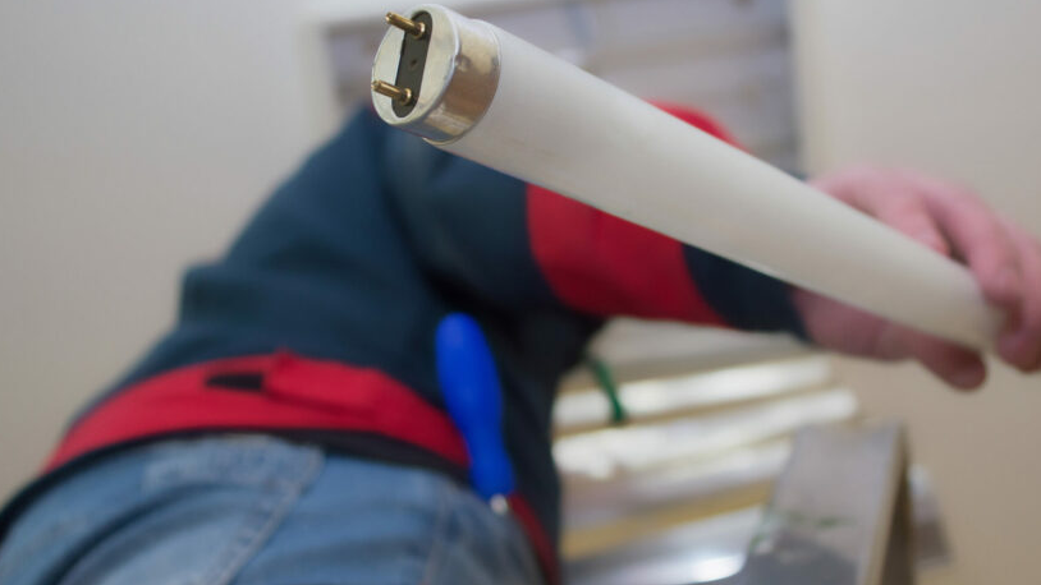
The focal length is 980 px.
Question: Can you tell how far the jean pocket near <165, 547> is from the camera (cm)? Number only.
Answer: 44.5

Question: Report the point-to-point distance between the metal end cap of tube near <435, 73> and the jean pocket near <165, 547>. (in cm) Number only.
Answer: 31.6

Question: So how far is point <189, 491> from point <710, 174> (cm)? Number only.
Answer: 31.5

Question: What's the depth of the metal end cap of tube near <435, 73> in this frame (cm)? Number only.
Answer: 22.6

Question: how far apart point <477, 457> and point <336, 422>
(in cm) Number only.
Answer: 8.6

